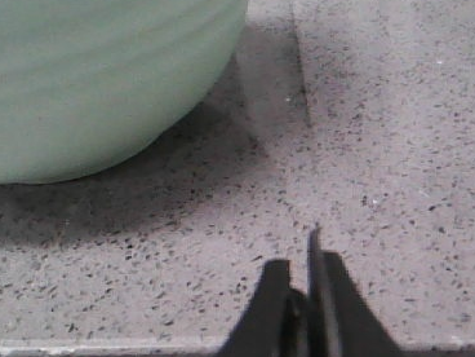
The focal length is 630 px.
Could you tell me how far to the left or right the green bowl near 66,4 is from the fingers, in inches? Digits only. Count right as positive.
-2.6

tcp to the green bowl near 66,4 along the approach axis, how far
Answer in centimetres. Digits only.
8.0

